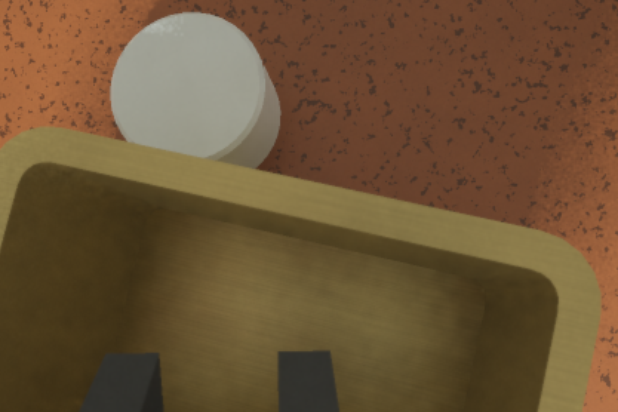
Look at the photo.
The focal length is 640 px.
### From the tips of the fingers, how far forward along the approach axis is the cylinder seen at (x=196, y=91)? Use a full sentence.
The approach-axis offset between the TCP and the cylinder seen at (x=196, y=91) is 8.3 centimetres.

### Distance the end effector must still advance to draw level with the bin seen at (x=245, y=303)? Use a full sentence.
The remaining forward travel before the fingers are even with the bin seen at (x=245, y=303) is 8.2 centimetres.

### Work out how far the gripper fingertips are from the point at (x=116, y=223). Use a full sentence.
The straight-line distance between the gripper tips and the point at (x=116, y=223) is 8.5 centimetres.

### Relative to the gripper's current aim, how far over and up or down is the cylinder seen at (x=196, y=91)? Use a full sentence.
To aim the arm at the cylinder seen at (x=196, y=91), jog it 1.2 centimetres left and 4.0 centimetres up.

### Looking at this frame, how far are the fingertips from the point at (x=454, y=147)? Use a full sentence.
Distance from the claw tips to the point at (x=454, y=147) is estimated at 11.9 centimetres.

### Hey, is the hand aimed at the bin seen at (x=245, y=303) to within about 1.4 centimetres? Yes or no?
no

